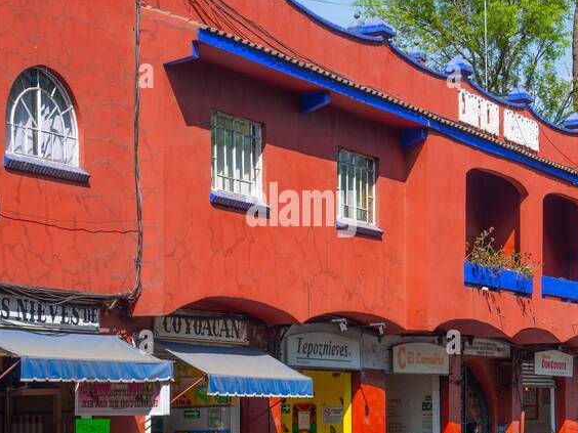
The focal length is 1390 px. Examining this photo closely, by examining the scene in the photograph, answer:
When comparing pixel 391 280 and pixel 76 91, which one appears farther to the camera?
pixel 391 280

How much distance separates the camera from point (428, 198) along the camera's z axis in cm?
2466

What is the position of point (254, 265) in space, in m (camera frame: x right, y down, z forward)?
(-0.50, 0.72, 20.27)

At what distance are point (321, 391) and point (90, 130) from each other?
7.40 m

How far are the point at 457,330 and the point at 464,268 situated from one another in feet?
4.73

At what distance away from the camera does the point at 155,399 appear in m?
18.3

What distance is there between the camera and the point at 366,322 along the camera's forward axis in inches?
939

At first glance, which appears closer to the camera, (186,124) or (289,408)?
(186,124)

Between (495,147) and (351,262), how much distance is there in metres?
6.10

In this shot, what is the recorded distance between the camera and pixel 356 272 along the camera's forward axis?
22.9m

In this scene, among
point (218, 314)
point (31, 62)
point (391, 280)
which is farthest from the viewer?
point (391, 280)

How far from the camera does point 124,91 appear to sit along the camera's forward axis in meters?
18.8

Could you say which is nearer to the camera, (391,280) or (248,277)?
(248,277)

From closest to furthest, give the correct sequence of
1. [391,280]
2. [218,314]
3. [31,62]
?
1. [31,62]
2. [218,314]
3. [391,280]

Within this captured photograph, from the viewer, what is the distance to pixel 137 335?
1862 cm

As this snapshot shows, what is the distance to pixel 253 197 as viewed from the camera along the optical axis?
20.8m

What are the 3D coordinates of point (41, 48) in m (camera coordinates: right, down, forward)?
(-3.08, -2.09, 17.47)

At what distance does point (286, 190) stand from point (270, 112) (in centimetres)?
123

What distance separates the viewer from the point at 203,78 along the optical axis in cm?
1970

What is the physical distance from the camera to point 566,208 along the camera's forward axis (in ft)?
110

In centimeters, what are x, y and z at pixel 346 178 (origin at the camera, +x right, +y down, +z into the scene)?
(97, -63, 2338)

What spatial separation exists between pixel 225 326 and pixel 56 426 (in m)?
3.32

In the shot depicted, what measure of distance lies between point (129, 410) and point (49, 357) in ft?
8.25
